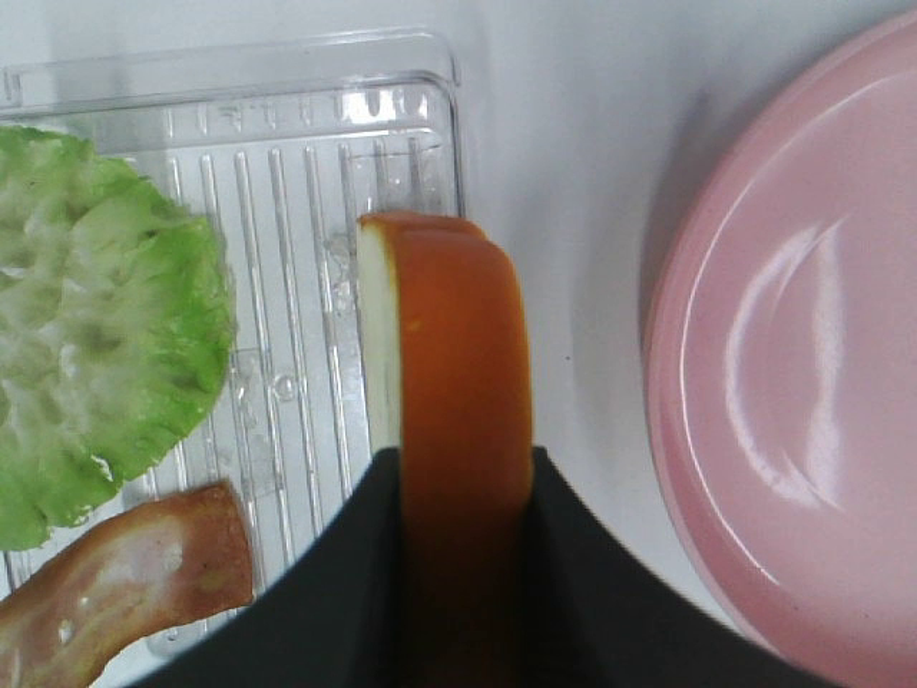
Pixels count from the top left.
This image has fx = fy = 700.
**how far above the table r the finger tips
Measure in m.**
Roughly 0.112 m

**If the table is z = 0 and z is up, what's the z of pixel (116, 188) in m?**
Roughly 0.020 m

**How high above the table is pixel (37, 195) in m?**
Roughly 0.035 m

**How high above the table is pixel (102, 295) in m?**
Roughly 0.020 m

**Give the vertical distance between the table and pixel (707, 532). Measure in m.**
Roughly 0.016 m

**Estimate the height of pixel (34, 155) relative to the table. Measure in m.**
Roughly 0.037 m

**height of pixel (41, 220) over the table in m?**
Roughly 0.034 m

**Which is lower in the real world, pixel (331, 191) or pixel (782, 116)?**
Pixel (331, 191)

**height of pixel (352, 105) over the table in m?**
Roughly 0.000 m

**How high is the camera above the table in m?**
Roughly 0.227 m

